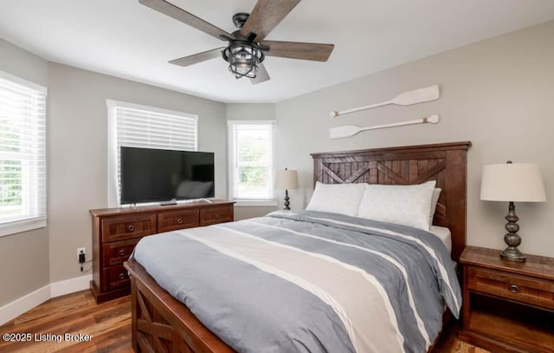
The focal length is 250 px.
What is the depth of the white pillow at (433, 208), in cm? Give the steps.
Endpoints: (440, 187), (430, 223)
Real span ≈ 36.2 cm
Span in the image = √((440 − 430)² + (223 − 187)²) = 37 px
Distance = focal length × real span ÷ span in the image = 250 × 36.2 ÷ 37 = 244.6 cm
